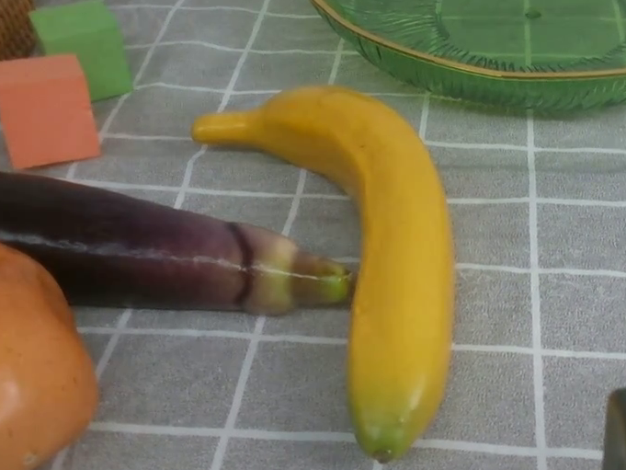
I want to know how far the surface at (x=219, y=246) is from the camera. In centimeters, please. 28.7 centimeters.
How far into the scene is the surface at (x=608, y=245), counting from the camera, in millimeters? 308 millimeters.
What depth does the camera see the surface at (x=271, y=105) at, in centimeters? 35.8 centimeters.
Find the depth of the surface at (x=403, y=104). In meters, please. 0.393 meters.
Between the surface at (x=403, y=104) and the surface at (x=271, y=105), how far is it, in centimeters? 6.9 centimeters.
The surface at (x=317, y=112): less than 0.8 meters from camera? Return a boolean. True
